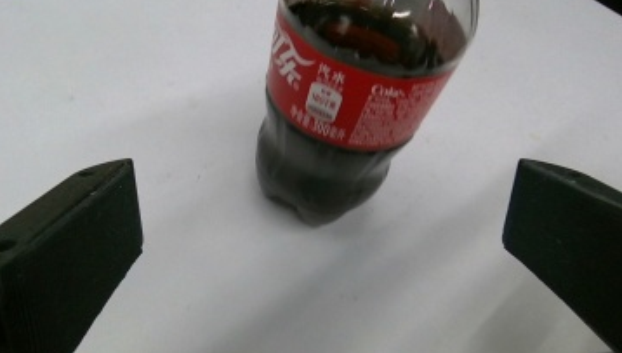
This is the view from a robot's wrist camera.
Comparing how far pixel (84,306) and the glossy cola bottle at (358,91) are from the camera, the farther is the glossy cola bottle at (358,91).
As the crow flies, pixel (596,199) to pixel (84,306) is 3.9 in.
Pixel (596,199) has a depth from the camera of 2.9 in.
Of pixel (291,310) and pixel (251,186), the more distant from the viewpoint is pixel (251,186).
